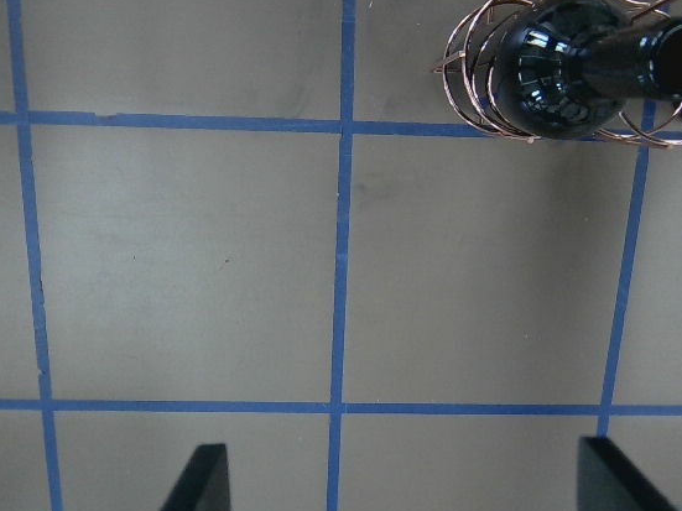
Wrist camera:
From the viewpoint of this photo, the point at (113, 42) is forty-two centimetres away.
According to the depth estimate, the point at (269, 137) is forty-four centimetres from the camera.
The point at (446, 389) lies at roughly forty-nine centimetres from the camera.
